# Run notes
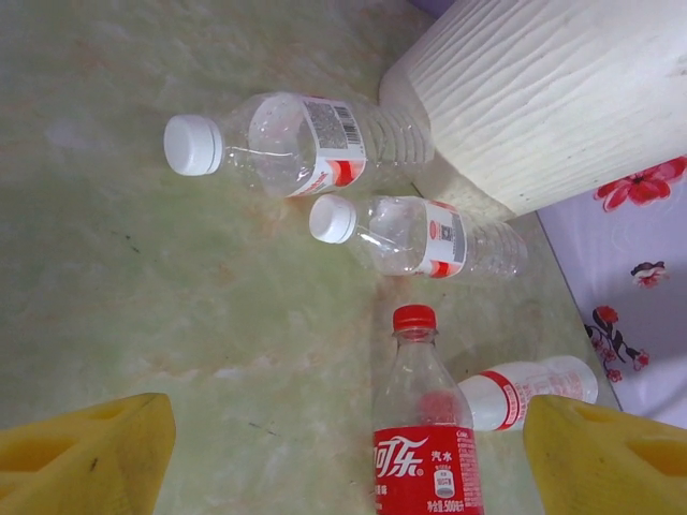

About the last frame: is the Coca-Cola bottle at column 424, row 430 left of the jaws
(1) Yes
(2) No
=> 2
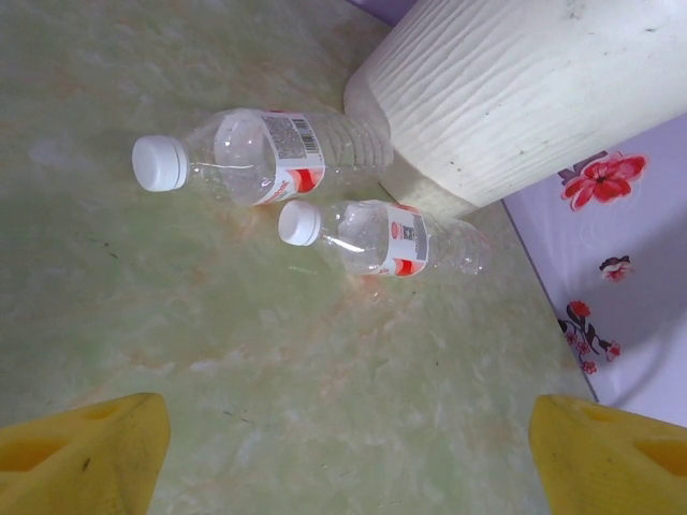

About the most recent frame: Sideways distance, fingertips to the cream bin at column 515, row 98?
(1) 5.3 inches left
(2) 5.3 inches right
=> 2
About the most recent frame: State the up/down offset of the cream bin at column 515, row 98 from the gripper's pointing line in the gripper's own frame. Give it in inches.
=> 0.7 inches up
